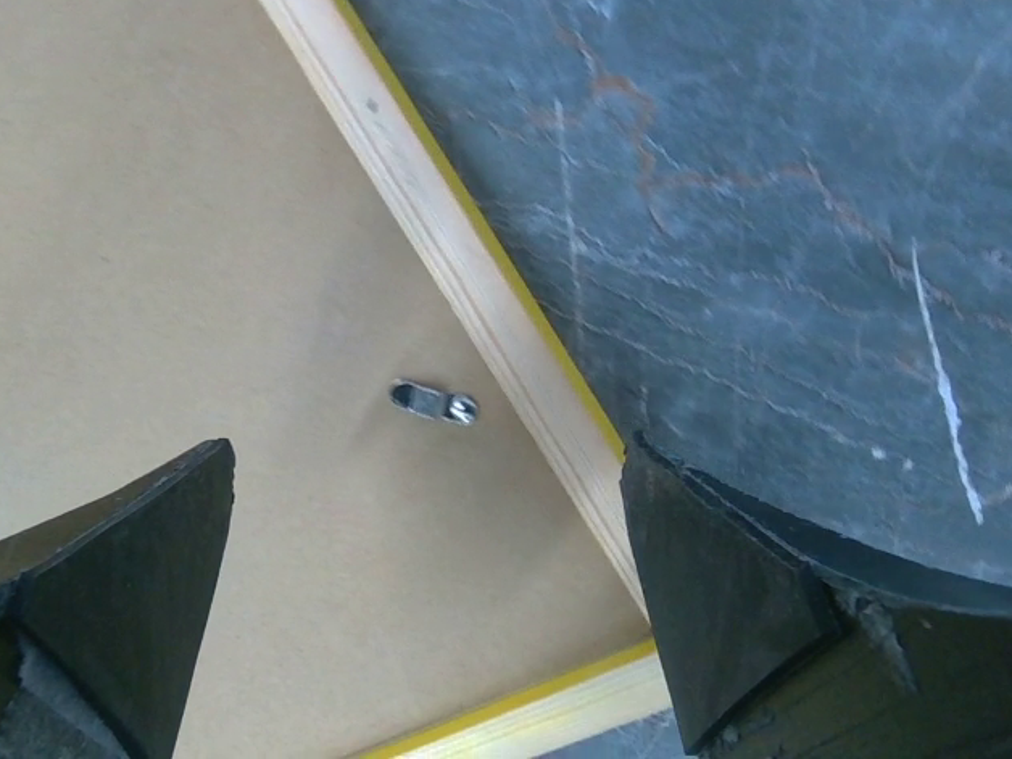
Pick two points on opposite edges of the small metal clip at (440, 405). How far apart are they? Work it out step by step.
Actual size ≈ 2.5 cm
Endpoints: (391, 393), (477, 414)
Apparent size = √((477 − 391)² + (414 − 393)²) = 89 px
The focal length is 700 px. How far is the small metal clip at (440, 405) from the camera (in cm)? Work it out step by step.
Depth = focal length × actual size ÷ apparent size = 700 × 2.5 ÷ 89 = 19.7 cm
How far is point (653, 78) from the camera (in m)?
0.167
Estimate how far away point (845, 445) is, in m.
0.171
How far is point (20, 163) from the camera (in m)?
0.217
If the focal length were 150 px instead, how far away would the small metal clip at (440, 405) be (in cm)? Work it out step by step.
Depth = focal length × actual size ÷ apparent size = 150 × 2.5 ÷ 89 = 4.2 cm
